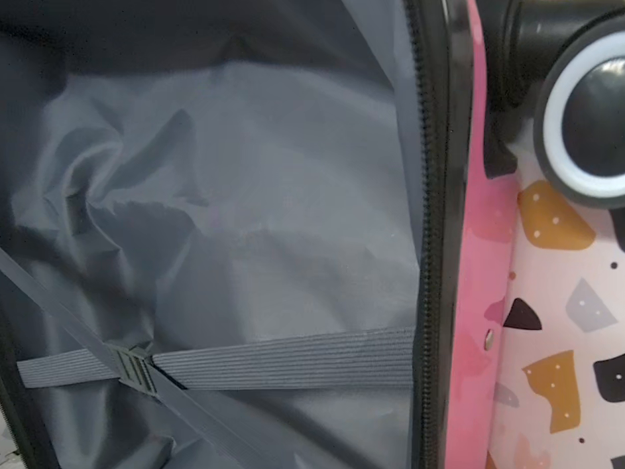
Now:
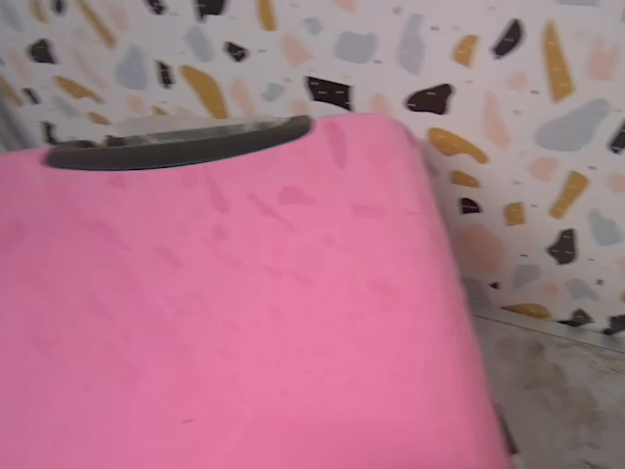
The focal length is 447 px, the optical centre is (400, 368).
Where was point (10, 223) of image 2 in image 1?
out of view
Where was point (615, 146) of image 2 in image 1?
out of view
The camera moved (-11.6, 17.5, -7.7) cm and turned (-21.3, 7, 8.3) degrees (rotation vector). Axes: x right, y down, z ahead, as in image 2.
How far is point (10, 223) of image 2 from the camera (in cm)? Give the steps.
In image 1: out of view, so can't triangulate
Depth: about 28.0 cm
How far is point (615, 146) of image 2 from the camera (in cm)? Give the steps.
In image 1: out of view, so can't triangulate
Depth: about 40.2 cm
